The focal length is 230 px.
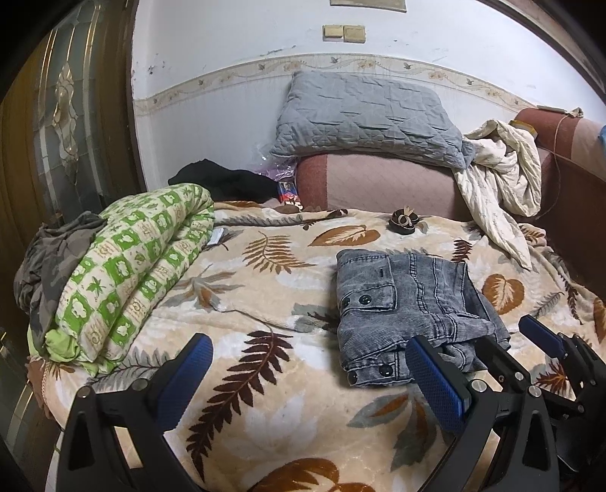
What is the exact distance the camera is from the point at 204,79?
2.323 feet

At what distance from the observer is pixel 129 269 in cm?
26.2

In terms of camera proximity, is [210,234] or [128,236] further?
[210,234]

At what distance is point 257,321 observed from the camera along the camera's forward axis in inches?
12.22

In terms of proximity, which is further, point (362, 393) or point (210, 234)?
point (210, 234)

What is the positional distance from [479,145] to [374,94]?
0.376m

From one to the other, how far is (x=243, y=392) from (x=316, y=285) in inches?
8.45

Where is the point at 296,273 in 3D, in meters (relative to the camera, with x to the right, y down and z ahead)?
(-0.018, 0.013, 0.414)

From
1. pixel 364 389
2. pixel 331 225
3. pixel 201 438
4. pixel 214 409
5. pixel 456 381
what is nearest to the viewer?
pixel 456 381

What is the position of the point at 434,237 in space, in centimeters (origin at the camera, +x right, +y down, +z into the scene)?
(32.1, -7.3, 51.6)

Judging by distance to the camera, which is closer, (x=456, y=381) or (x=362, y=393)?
(x=456, y=381)

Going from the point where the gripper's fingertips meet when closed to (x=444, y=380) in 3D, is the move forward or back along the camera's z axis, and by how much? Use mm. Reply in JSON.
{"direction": "back", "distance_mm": 61}

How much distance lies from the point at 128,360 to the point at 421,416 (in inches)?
14.79

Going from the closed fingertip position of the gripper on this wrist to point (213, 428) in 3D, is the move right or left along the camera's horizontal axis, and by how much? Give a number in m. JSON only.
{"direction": "left", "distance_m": 0.094}

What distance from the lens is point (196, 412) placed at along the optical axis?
0.193 metres

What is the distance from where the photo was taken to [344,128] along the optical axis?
1.898 ft

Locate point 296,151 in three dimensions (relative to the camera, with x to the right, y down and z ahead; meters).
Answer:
(-0.030, -0.352, 0.649)

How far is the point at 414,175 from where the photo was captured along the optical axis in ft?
1.997

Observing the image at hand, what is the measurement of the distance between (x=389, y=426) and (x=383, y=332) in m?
0.102

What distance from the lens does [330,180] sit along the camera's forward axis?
0.652 m

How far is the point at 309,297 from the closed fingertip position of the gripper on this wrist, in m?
0.232

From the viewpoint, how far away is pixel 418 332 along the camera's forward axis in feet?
0.696

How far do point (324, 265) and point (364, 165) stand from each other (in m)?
0.386

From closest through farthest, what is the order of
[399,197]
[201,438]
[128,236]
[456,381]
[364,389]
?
[456,381]
[201,438]
[364,389]
[128,236]
[399,197]

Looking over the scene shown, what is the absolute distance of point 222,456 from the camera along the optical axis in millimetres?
158

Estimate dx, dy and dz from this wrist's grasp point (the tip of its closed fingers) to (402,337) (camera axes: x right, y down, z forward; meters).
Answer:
(0.095, 0.036, 0.078)

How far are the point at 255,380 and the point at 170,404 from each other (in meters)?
0.185
